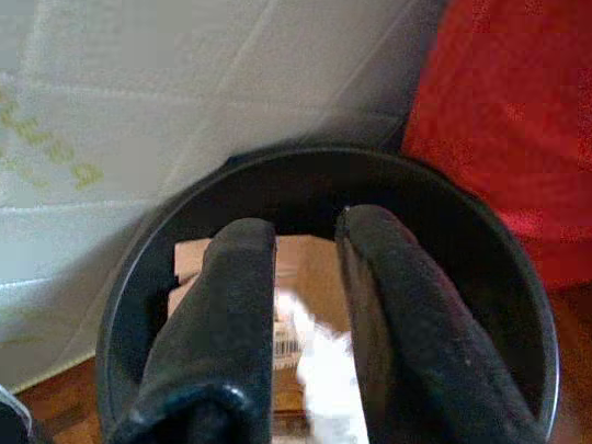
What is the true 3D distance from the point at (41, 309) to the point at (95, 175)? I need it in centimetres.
18.9 centimetres

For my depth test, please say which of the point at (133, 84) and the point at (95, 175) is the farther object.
The point at (95, 175)

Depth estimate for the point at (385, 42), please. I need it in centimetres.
31.0 centimetres

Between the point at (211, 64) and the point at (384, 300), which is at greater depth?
The point at (211, 64)

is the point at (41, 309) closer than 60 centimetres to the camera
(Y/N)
Y

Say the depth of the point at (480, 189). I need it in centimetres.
31.7 centimetres

